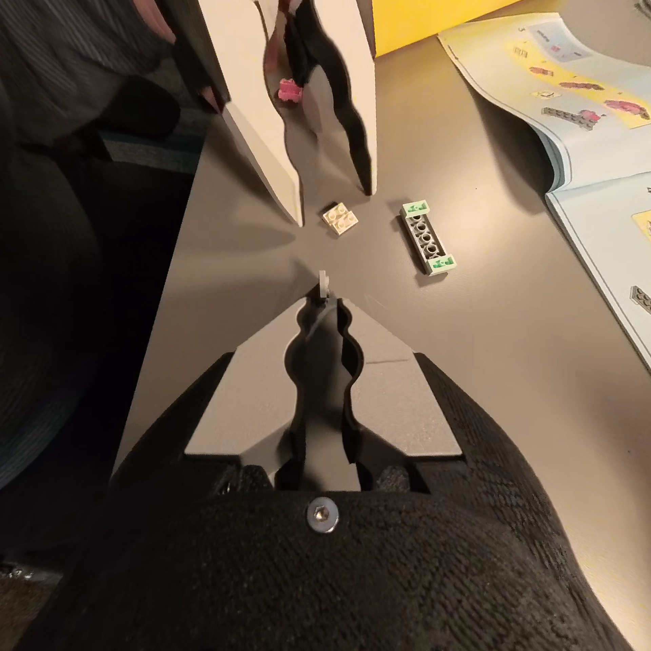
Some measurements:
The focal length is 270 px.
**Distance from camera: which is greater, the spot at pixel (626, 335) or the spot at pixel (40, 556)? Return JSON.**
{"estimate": "spot at pixel (40, 556)"}

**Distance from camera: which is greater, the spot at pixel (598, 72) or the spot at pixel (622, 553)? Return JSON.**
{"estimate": "spot at pixel (598, 72)"}

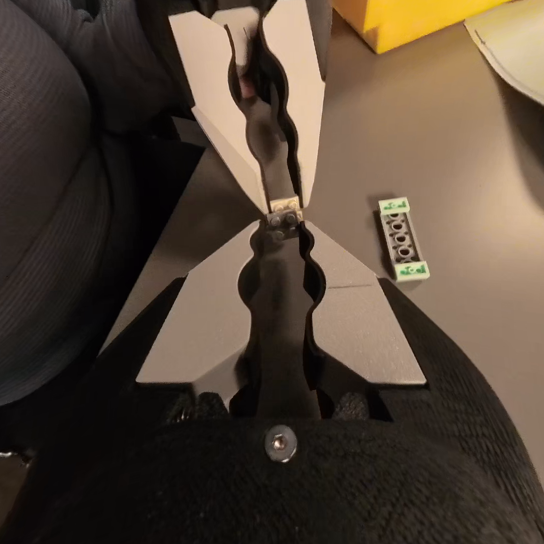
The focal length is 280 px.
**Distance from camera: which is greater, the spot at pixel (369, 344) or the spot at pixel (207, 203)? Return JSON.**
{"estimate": "spot at pixel (207, 203)"}

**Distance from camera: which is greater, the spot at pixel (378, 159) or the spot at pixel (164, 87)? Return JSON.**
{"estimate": "spot at pixel (164, 87)"}

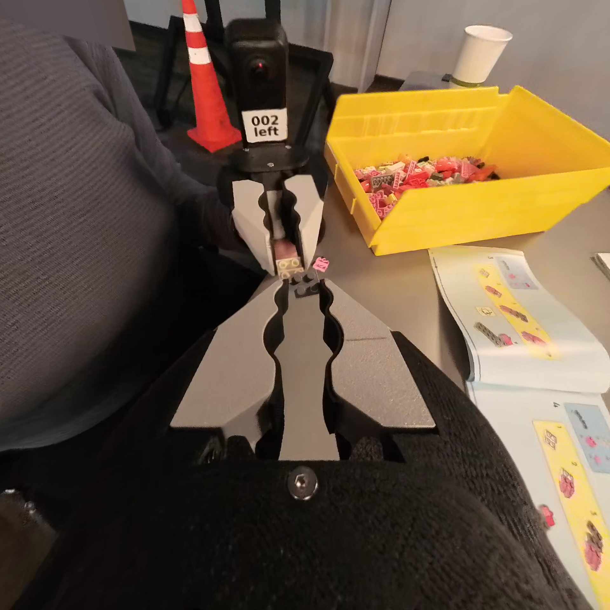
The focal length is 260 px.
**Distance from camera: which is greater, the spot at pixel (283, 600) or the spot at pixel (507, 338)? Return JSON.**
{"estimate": "spot at pixel (507, 338)"}

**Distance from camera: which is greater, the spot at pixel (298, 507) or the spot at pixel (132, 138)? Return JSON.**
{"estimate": "spot at pixel (132, 138)"}

